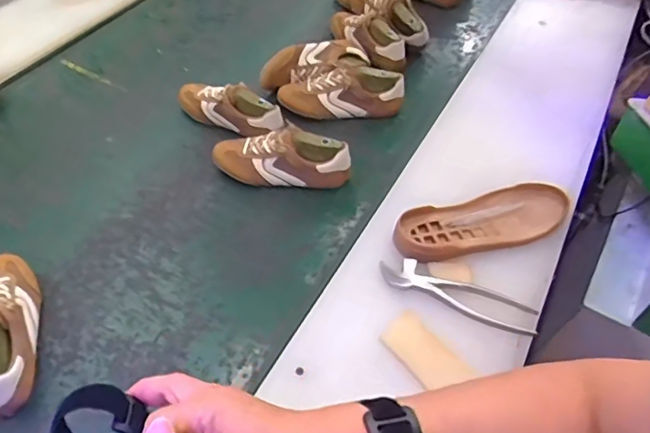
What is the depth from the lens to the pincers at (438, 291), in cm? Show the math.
Edges: (379, 268), (536, 331)
Real span parallel to the image plane ~ 21.6 cm
Span in the image = sqrt((536 - 379)**2 + (331 - 268)**2) = 169 px
Focal length ~ 510 px
Depth = focal length * real span / span in the image = 510 * 21.6 / 169 = 65.2 cm
